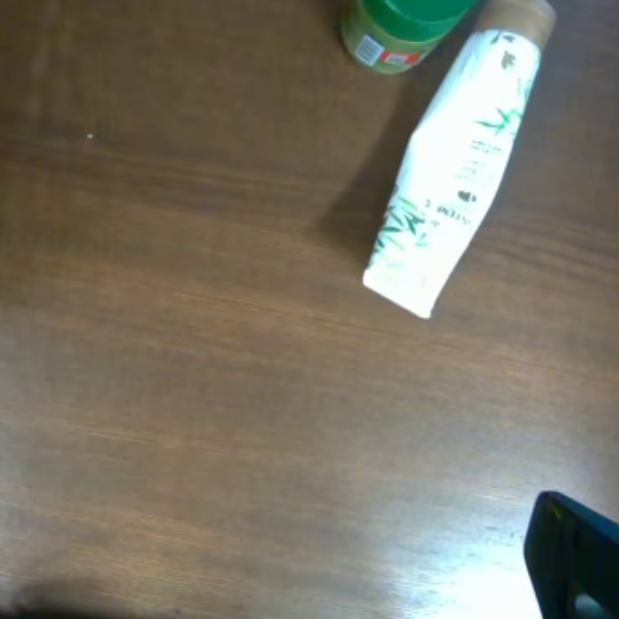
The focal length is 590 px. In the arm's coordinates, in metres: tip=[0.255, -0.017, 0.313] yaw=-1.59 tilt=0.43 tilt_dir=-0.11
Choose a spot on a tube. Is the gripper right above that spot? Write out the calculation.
Tube: pixel (460, 149)
Spot straight below the gripper: (221, 356)
Gap right in the picture ~ 0.157 m
Gap up in the picture ~ 0.142 m
Picture right, in the arm's axes = (cos(yaw), sin(yaw)) = (cos(-1.59), sin(-1.59)) = (-0.019, -1.000)
Picture up, in the arm's axes = (-sin(yaw), cos(yaw)) = (1.000, -0.019)
Move = gap right * picture right + gap up * picture up = 0.157 * (-0.019, -1.000) + 0.142 * (1.000, -0.019) = (0.139, -0.160) m
New position = tip + move = (0.255, -0.017) + (0.139, -0.160) = (0.394, -0.177) m
Distance to move = sqrt(0.139**2 + (-0.160)**2) = 0.212 m
Lined up (within 0.02 m)? 0.212 >= 0.02, so no
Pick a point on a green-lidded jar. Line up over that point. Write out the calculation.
Green-lidded jar: pixel (398, 22)
Spot straight below the gripper: (221, 356)
Gap right in the picture ~ 0.101 m
Gap up in the picture ~ 0.204 m
Picture right, in the arm's axes = (cos(yaw), sin(yaw)) = (cos(-1.59), sin(-1.59)) = (-0.019, -1.000)
Picture up, in the arm's axes = (-sin(yaw), cos(yaw)) = (1.000, -0.019)
Move = gap right * picture right + gap up * picture up = 0.101 * (-0.019, -1.000) + 0.204 * (1.000, -0.019) = (0.202, -0.105) m
New position = tip + move = (0.255, -0.017) + (0.202, -0.105) = (0.457, -0.122) m
Distance to move = sqrt(0.202**2 + (-0.105)**2) = 0.228 m
Lined up already (within 0.02 m)? 0.228 >= 0.02, so no
